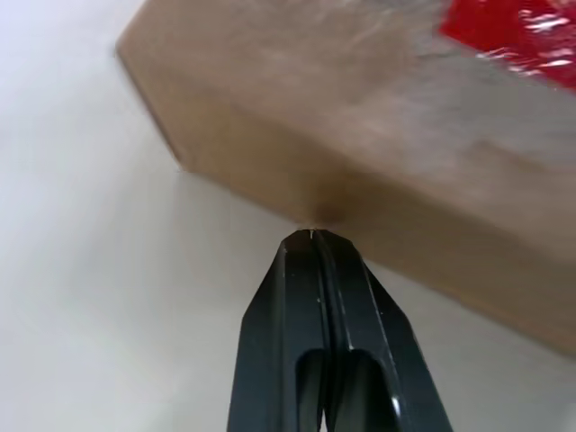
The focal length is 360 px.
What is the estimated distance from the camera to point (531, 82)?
69mm

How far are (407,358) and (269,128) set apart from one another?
0.154 feet

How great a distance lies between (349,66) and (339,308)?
0.150ft

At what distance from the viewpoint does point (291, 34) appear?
7.0cm

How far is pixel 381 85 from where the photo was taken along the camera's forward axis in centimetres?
6.7

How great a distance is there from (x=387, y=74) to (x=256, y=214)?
6.1 cm

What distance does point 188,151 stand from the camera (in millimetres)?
100

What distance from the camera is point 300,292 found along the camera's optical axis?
0.212 ft

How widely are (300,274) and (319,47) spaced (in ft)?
0.146

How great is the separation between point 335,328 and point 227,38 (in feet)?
0.190

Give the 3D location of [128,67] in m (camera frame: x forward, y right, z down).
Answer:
(0.070, -0.032, -0.030)

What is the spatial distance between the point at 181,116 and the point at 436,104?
53 mm

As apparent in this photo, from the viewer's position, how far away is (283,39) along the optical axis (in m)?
0.069

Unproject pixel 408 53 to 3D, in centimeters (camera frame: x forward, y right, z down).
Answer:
(7.0, 2.4, -3.2)

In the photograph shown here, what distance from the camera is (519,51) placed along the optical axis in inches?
2.81

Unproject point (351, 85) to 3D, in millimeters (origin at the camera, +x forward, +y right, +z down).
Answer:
(67, 12, -25)

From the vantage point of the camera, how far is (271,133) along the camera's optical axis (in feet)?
0.223

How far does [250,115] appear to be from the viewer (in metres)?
0.066
